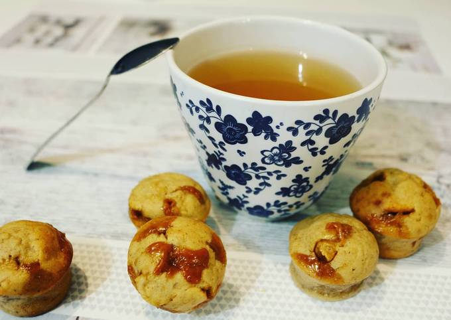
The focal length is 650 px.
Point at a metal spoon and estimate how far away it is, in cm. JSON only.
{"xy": [117, 70], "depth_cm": 32.2}
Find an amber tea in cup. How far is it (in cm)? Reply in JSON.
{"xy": [275, 76], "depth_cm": 31.4}
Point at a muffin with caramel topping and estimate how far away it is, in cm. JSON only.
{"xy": [176, 263], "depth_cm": 25.4}
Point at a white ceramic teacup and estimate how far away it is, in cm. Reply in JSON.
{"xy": [272, 130], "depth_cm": 25.6}
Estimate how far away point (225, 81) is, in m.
0.303
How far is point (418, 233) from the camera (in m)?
0.281
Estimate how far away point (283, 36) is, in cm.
31.8
